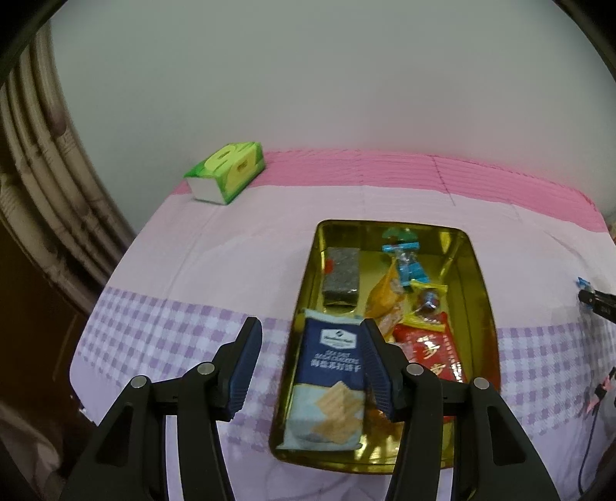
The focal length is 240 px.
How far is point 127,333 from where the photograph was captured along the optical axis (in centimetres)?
24.6

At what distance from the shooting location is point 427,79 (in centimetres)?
31.3

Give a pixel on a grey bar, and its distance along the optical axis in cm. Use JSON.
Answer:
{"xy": [341, 278], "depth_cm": 23.7}

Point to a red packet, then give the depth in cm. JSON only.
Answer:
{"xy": [431, 355], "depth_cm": 18.5}

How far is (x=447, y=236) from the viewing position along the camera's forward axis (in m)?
0.240

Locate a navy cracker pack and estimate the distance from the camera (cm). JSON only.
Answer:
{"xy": [331, 378], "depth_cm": 16.5}

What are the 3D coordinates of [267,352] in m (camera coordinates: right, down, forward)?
(-0.042, 0.092, 0.223)

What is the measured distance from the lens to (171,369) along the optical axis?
0.213m

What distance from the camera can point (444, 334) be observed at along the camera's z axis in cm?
19.3

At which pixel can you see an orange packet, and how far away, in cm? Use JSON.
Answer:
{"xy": [387, 305], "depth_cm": 18.9}

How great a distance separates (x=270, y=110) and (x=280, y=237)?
31.5 cm

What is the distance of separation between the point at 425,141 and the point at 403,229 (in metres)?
0.313

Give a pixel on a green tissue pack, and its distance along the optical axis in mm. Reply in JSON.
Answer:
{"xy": [227, 175], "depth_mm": 373}

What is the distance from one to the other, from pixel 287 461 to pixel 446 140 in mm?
577

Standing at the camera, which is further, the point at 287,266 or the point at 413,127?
the point at 413,127

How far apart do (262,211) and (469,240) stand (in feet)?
0.977

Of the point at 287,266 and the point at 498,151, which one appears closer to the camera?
the point at 287,266

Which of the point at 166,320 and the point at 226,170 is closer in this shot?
the point at 166,320

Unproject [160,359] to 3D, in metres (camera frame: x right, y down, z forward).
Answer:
(-0.174, 0.116, 0.221)

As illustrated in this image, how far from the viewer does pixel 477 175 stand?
37.8 cm

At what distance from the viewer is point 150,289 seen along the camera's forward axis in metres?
0.292

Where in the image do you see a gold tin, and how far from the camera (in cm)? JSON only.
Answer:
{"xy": [481, 308], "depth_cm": 18.1}

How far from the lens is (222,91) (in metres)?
0.401
